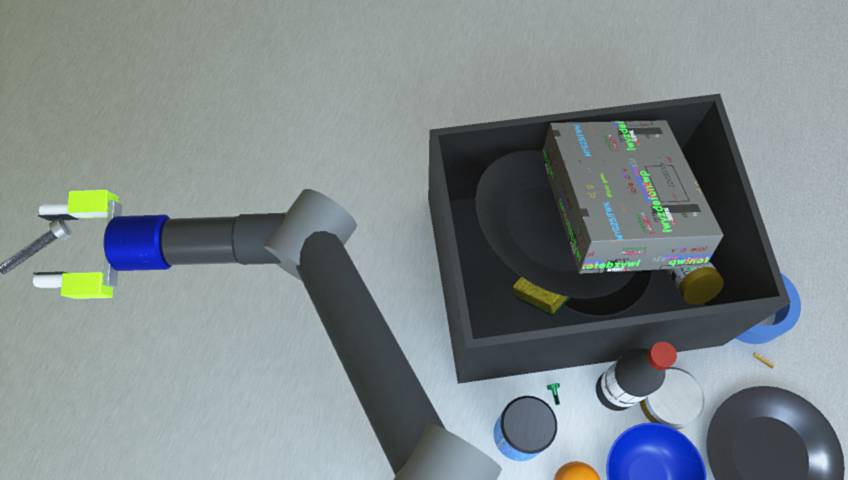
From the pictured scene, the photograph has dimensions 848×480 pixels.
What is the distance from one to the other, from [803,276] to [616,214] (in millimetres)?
452

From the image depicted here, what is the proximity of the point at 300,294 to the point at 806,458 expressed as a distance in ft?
2.509

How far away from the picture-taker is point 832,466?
1.035 m

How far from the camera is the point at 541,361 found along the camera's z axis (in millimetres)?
1025

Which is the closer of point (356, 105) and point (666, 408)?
point (666, 408)

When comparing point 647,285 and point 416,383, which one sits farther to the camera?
point 647,285

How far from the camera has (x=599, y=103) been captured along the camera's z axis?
1.266 metres

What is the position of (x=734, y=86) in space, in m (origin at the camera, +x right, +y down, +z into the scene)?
(0.532, -0.263, 1.280)

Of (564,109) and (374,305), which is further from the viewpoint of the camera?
(564,109)

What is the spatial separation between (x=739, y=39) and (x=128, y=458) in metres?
1.204

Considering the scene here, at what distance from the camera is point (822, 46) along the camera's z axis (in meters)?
1.311

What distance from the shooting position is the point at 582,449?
41.60 inches

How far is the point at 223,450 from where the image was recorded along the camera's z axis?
1.055m

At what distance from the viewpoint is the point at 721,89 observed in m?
1.277

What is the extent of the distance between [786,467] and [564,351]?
370mm

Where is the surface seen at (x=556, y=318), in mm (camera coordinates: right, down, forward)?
(199, 118, 1124)

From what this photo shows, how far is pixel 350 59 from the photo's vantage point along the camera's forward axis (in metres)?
1.298

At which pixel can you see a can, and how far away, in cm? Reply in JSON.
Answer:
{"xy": [525, 428], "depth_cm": 96.0}
